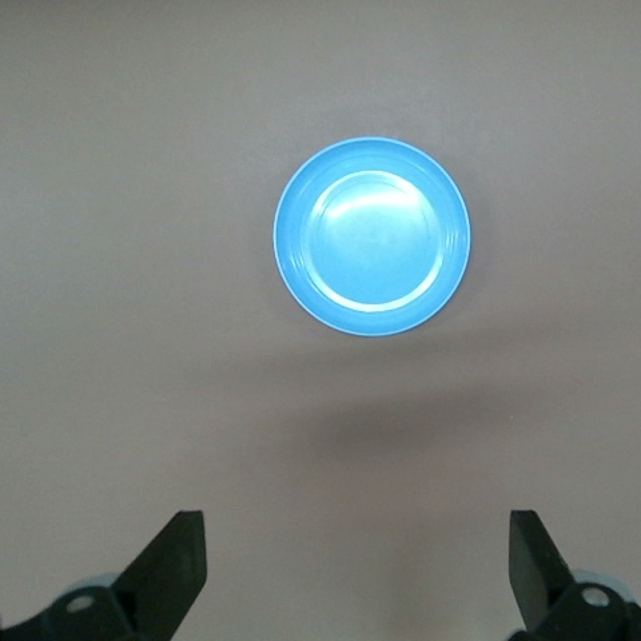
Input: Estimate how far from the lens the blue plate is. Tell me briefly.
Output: The blue plate sits about 21.1 inches away.
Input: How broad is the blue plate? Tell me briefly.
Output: Close to 7.8 inches.
